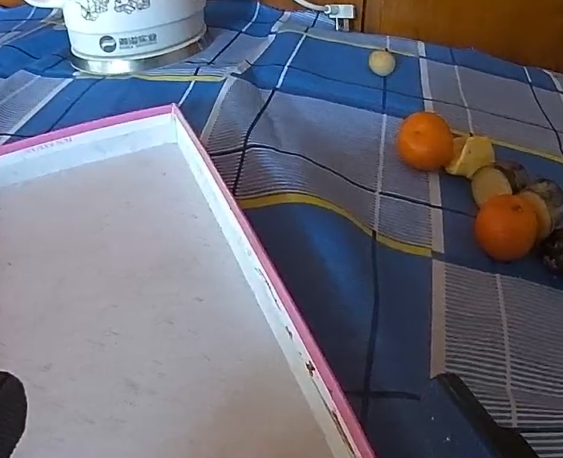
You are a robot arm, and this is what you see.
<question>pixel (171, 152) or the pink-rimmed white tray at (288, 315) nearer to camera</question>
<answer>the pink-rimmed white tray at (288, 315)</answer>
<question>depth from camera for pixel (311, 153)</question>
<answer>about 321 mm</answer>
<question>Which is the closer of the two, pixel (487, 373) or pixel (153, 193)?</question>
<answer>pixel (487, 373)</answer>
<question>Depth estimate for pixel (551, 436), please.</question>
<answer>about 179 mm</answer>
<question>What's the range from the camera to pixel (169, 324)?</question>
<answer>about 217 mm</answer>
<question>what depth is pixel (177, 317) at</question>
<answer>about 220 mm</answer>
